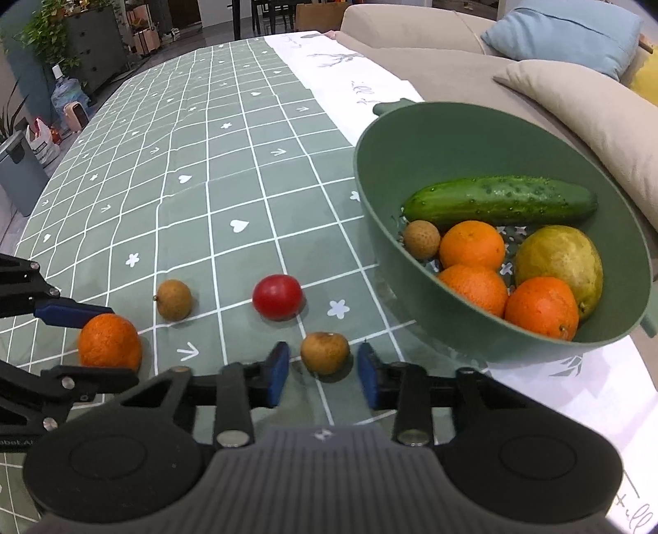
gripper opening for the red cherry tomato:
30 millimetres
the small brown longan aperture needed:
26 millimetres
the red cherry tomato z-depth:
175 millimetres
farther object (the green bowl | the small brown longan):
the green bowl
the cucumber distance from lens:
176 millimetres
